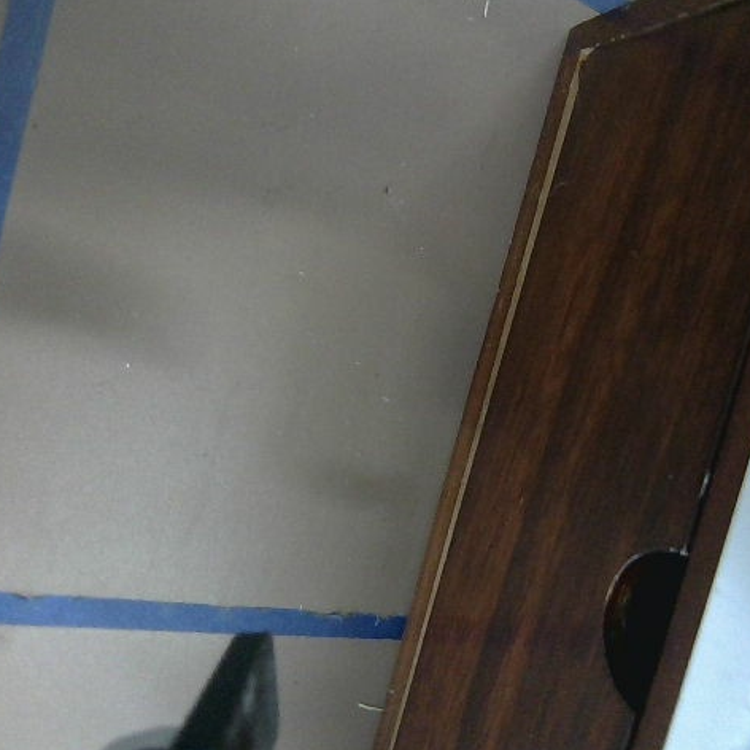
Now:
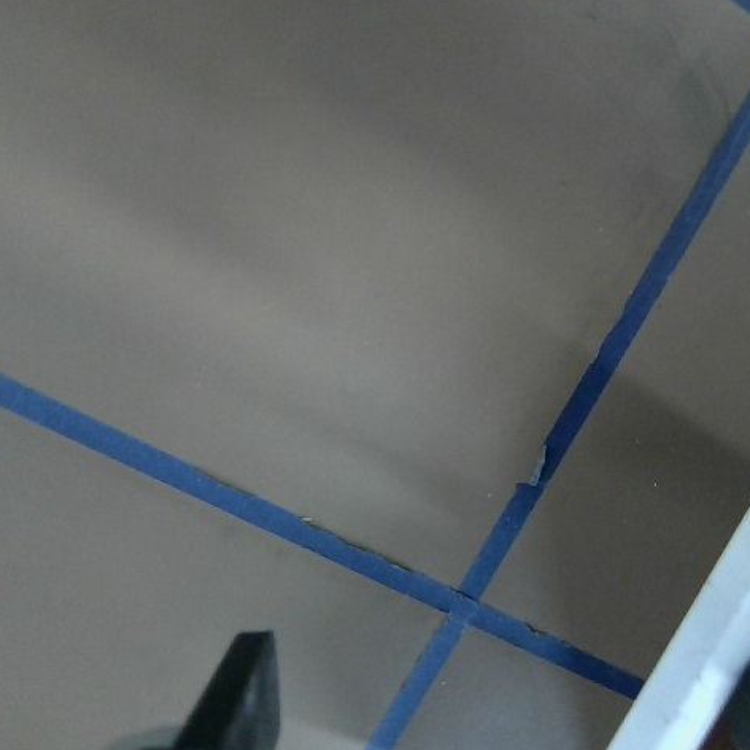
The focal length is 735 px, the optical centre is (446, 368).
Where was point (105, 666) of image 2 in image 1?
out of view
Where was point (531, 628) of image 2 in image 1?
[20, 596]
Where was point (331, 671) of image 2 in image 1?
out of view
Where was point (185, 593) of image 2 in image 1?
out of view
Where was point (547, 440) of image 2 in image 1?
out of view
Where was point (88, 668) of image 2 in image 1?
out of view
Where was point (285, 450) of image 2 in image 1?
out of view
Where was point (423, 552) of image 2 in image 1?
out of view
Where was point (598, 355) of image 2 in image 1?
out of view
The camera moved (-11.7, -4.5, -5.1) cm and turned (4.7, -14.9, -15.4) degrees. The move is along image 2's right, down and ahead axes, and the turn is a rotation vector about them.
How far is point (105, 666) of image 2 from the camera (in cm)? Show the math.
Match in image 1: out of view, so can't triangulate
Depth ≈ 26.7 cm
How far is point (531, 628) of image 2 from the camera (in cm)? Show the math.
Match in image 1: (20, 596)
Lens distortion: small
Without the rotation = (20, 596) rotated by (-4.7, 14.9, 15.4) degrees = (192, 546)
Shift in x = 192 − 531 = -339 px
Pixels from centre = 192 − 446 = -254 px
Depth = (focal length × move right − pixels from centre × move ahead) ÷ shift = (735 × (-11.7) − (-254) × (-5.1)) ÷ (-339) = (-8599.5 − 1295.4) ÷ (-339) = -9894.9 ÷ (-339) = 29.2 cm
